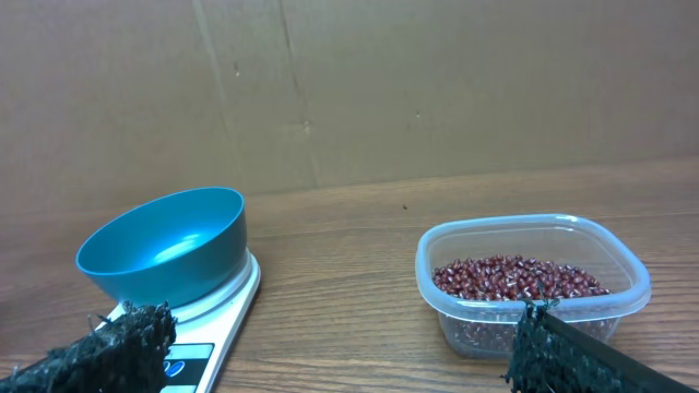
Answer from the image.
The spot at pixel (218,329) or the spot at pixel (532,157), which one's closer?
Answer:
I'd say the spot at pixel (218,329).
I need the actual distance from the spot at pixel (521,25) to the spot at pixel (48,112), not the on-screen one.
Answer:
Approximately 836 millimetres.
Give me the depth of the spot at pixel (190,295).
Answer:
It's roughly 333 millimetres from the lens.
